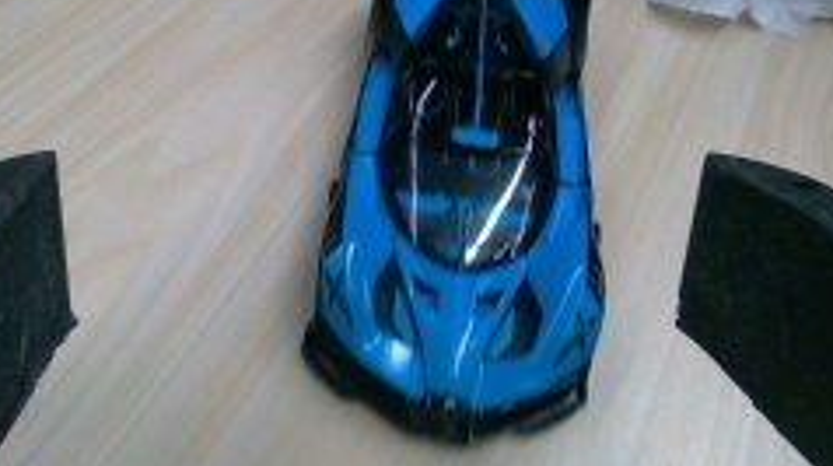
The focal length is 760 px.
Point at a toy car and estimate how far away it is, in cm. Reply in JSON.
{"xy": [453, 327], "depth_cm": 17.2}
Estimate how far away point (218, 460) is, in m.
0.170
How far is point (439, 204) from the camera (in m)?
0.186
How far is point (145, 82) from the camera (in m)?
0.248
